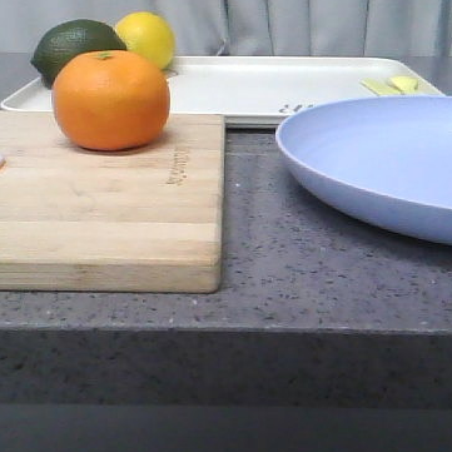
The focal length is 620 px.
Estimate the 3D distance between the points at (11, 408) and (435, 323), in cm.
19.1
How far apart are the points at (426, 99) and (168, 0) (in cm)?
49.2
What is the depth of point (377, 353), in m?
0.247
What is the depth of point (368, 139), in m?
0.443
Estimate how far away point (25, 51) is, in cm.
83.9
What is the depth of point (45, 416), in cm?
28.5
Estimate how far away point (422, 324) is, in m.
0.244
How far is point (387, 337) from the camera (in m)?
0.244
